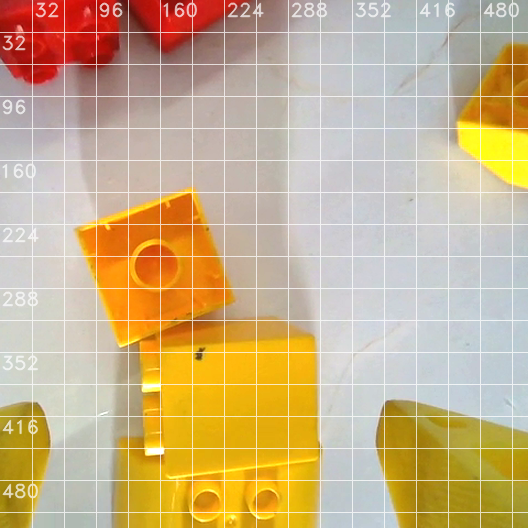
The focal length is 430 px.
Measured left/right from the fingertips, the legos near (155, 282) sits 1.4 cm left.
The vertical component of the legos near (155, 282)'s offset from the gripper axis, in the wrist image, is 2.0 cm up.
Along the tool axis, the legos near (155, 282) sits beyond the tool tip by 2.7 cm.
